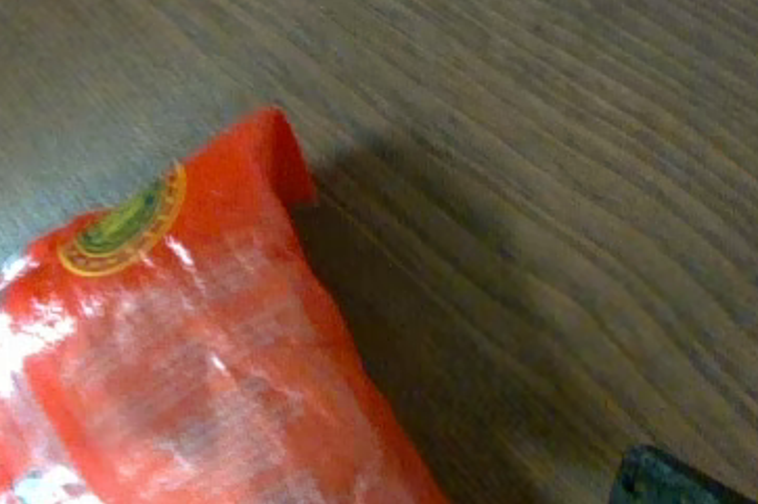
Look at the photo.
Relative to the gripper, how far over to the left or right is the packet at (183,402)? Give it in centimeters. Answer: 1.6 cm to the left
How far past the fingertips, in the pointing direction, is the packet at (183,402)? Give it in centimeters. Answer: 1.8 cm
